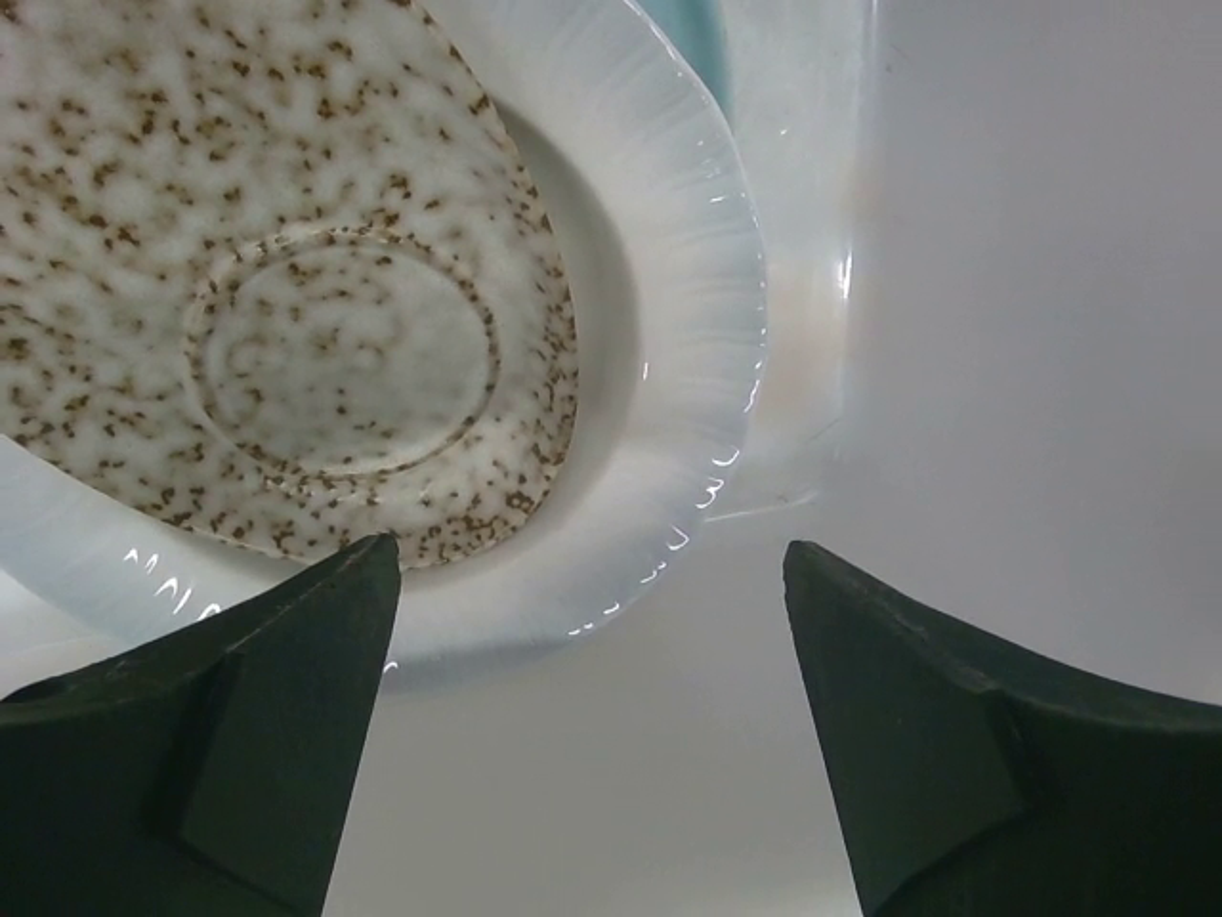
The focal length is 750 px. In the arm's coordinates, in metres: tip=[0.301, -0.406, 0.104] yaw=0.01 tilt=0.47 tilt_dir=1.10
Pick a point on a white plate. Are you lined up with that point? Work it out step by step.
White plate: pixel (621, 134)
Going straight down, the gripper lands at: (549, 456)
Gap right in the image ≈ 0.014 m
Gap up in the image ≈ 0.076 m
Image right, in the arm's axes = (cos(yaw), sin(yaw)) = (cos(0.01), sin(0.01)) = (1.000, 0.010)
Image up, in the arm's axes = (-sin(yaw), cos(yaw)) = (-0.010, 1.000)
Move = gap right × image right + gap up × image up = 0.014 × (1.000, 0.010) + 0.076 × (-0.010, 1.000) = (0.013, 0.076) m
New position = tip + move = (0.301, -0.406) + (0.013, 0.076) = (0.314, -0.330) m
Distance to move = √(0.013² + 0.076²) = 0.077 m
Lined up (within 0.02 m)? 0.077 ≥ 0.02, so no
